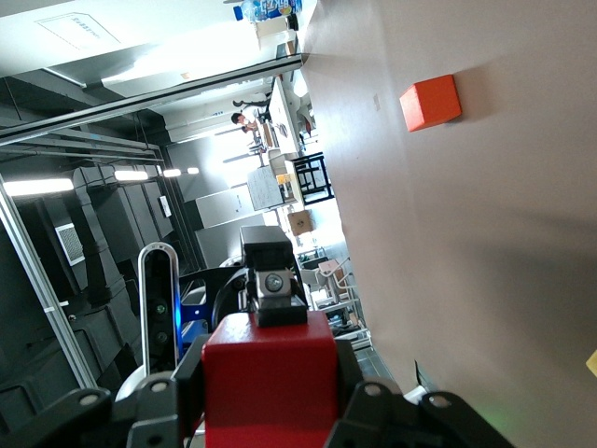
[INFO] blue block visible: No.
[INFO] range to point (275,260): 17.0 centimetres.
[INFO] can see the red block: Yes.
